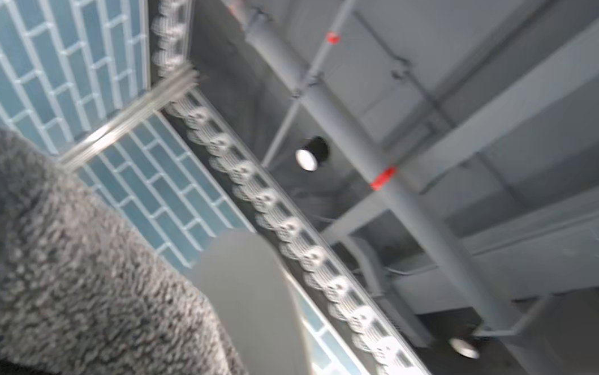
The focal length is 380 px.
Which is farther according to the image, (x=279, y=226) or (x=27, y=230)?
(x=279, y=226)

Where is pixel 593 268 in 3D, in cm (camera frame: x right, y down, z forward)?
(131.0, 37.9, 208.9)

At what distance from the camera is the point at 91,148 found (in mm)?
743

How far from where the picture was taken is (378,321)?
0.883 metres

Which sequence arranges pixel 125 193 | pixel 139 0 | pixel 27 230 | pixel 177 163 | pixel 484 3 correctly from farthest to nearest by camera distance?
pixel 484 3 > pixel 177 163 > pixel 125 193 > pixel 139 0 > pixel 27 230

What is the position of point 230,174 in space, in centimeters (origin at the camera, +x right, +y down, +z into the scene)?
(-15.9, -2.5, 86.5)

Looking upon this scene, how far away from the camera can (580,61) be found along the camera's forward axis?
180.0 centimetres

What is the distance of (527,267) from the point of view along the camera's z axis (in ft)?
7.593

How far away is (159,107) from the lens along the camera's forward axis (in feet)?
2.777

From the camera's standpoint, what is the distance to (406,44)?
2.536 m

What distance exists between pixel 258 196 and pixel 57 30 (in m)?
0.489

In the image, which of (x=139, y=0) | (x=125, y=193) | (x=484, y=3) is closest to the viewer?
(x=139, y=0)

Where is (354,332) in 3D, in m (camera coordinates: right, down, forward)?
(0.122, 0.311, 0.880)

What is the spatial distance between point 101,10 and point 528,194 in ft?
8.128

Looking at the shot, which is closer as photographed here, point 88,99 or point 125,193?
point 88,99

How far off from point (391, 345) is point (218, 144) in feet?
1.883

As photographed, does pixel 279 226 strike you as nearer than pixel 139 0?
No

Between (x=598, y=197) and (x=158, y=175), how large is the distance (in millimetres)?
2123

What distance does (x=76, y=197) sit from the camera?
0.190ft

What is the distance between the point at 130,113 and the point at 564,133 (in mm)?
2148

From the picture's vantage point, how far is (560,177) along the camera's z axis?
2364mm

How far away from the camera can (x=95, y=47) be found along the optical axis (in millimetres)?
614
